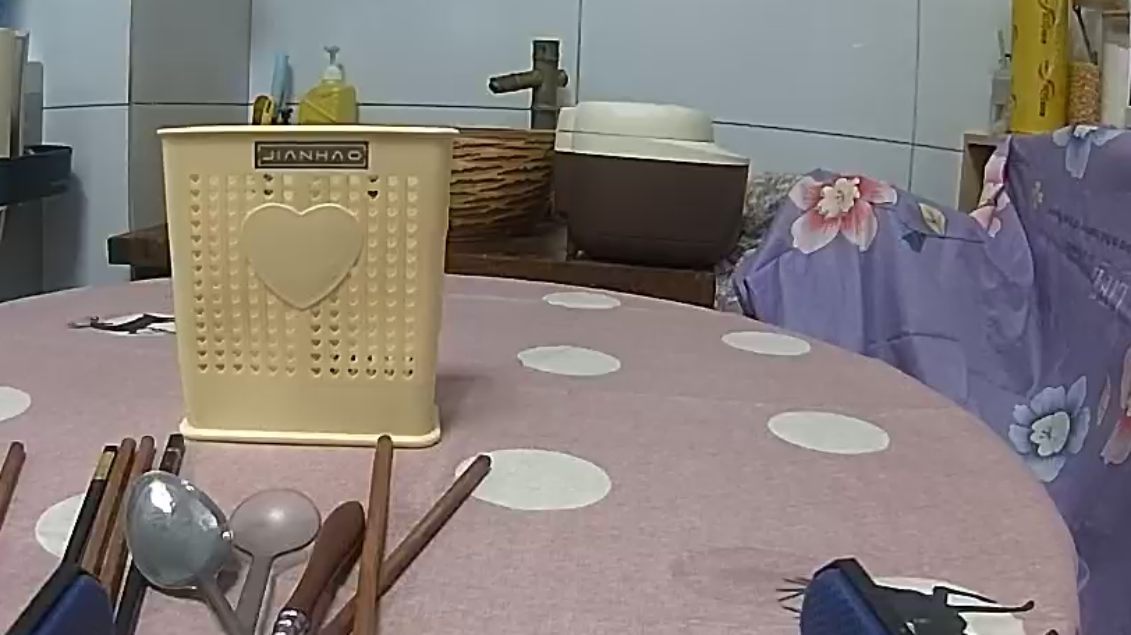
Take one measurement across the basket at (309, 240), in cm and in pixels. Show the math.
Physical size ~ 13.0 cm
Opposite edges: (172, 282), (441, 286)
Apparent size = sqrt((441 - 172)**2 + (286 - 282)**2) = 269 px
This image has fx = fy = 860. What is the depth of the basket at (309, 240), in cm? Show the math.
Depth = focal length * physical size / apparent size = 860 * 13.0 / 269 = 41.6 cm
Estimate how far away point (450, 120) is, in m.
1.443
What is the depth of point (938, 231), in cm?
90.0
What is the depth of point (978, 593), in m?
0.275
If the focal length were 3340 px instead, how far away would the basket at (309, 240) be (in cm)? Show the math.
Depth = focal length * physical size / apparent size = 3340 * 13.0 / 269 = 161.4 cm
